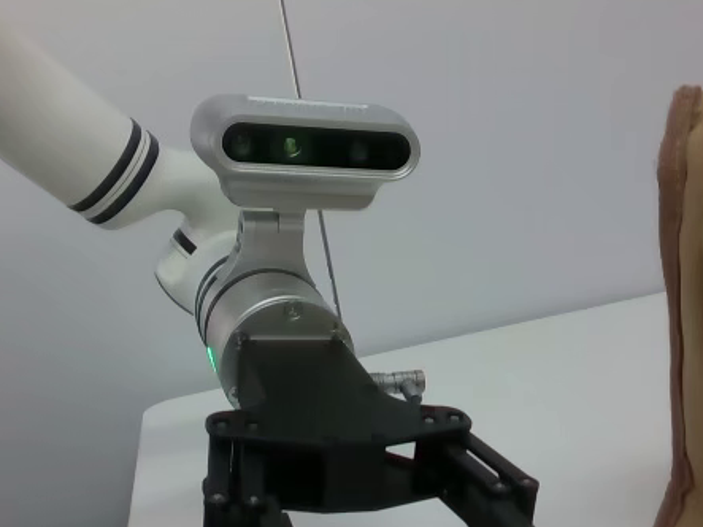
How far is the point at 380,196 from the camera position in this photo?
0.87m

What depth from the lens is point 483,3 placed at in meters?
0.87

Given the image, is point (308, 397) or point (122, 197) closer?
point (308, 397)

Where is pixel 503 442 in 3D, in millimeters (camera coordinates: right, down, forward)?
(98, 115, 614)

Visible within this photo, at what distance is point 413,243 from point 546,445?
32.1 cm

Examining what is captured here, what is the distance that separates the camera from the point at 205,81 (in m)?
0.83

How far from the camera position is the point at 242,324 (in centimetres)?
42.4

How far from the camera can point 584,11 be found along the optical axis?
88.5 centimetres

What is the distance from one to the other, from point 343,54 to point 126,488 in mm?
439

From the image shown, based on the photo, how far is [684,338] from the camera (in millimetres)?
335

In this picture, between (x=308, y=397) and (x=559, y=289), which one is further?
(x=559, y=289)

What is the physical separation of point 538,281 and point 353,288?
0.582ft

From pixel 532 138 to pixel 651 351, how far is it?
0.789ft

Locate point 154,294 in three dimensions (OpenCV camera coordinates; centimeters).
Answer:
(-17.5, 2.8, 85.2)

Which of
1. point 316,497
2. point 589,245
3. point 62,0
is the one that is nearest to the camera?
point 316,497

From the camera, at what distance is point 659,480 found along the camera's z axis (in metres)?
0.53

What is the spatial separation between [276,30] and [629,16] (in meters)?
0.32

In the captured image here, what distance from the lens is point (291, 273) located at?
467 millimetres

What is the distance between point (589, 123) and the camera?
35.42 inches

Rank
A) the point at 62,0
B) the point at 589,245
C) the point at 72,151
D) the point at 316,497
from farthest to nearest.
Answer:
the point at 589,245, the point at 62,0, the point at 72,151, the point at 316,497

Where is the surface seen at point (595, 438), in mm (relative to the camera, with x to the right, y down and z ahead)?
(151, 109, 595)

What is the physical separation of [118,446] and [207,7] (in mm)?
397

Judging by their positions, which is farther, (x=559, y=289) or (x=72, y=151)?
(x=559, y=289)
